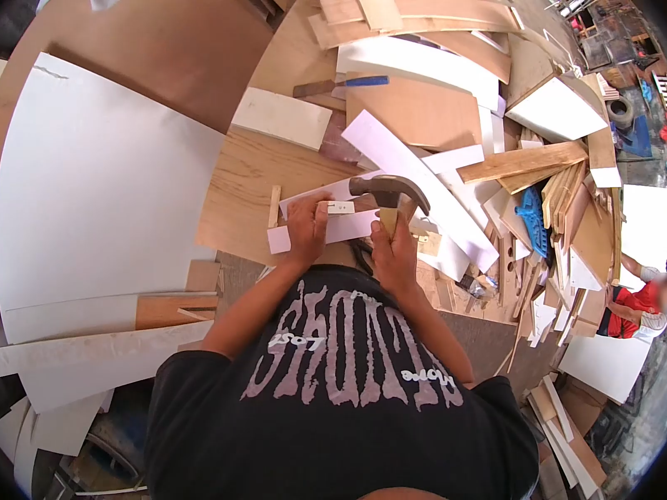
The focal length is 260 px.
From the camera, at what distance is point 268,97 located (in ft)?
1.830

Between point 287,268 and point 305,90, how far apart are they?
0.451 meters

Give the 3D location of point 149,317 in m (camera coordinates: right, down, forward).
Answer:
(-0.856, 0.327, 0.945)

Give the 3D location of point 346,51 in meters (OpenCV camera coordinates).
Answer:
(0.040, -0.540, 0.543)

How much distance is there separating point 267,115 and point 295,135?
9.4cm

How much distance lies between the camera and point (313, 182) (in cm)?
63.6

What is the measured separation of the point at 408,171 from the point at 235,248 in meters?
0.465

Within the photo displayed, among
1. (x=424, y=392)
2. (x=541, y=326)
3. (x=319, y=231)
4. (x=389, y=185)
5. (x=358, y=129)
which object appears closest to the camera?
(x=424, y=392)

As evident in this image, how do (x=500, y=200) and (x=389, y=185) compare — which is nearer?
(x=389, y=185)

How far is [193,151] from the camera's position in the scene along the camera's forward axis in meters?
1.004

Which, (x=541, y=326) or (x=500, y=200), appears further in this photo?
(x=541, y=326)

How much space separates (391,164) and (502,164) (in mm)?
347

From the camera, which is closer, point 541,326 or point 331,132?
point 331,132

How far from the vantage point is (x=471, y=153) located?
1.931 feet

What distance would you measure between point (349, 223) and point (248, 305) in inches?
12.57

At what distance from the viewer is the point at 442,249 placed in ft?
2.225

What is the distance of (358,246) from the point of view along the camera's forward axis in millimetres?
666

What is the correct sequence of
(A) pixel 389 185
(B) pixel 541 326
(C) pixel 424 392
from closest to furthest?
(C) pixel 424 392
(A) pixel 389 185
(B) pixel 541 326

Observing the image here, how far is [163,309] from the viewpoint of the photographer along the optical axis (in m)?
1.041

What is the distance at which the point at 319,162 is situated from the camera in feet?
2.025

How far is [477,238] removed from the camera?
2.200 feet

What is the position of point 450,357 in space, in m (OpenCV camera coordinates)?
(0.204, 0.188, 0.386)

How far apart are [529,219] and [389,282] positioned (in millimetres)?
565
